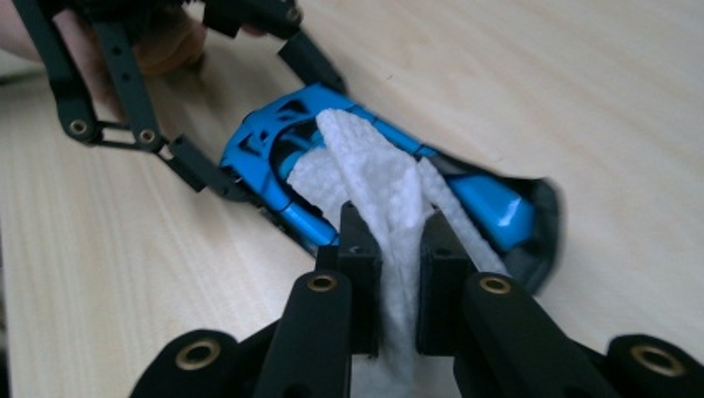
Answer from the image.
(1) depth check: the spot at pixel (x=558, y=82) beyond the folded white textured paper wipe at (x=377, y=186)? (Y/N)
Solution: Y
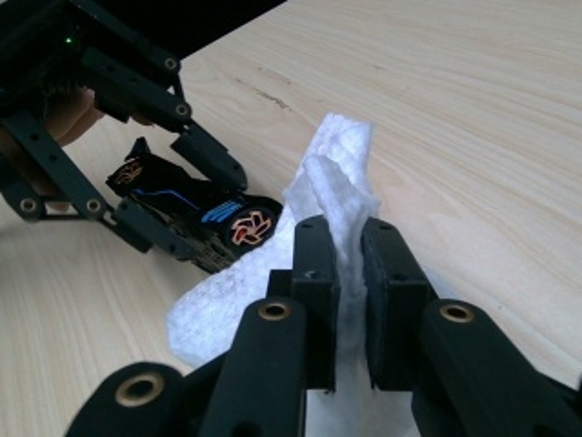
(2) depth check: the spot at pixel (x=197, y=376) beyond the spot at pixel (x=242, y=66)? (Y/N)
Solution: N
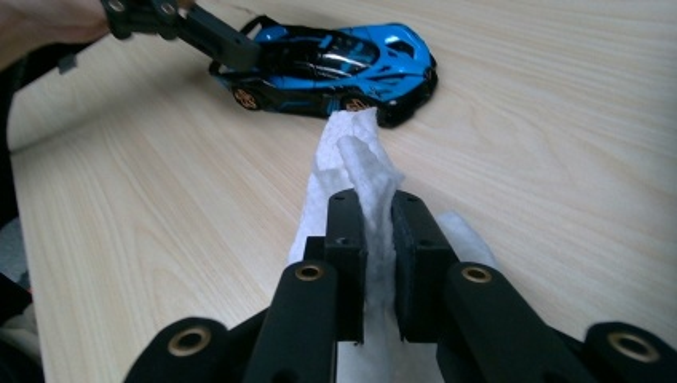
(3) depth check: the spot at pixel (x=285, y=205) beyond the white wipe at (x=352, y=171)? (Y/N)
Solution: Y
